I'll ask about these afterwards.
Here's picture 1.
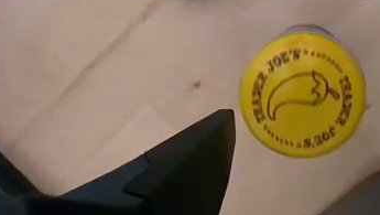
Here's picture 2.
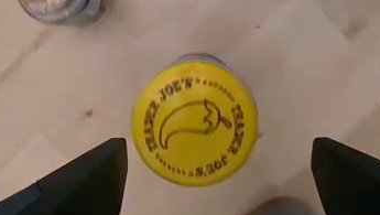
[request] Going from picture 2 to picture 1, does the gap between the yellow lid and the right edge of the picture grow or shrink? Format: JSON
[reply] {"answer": "shrink"}
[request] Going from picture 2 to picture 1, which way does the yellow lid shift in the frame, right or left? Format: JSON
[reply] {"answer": "right"}
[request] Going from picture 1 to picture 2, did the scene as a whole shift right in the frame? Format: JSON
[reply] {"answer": "no"}
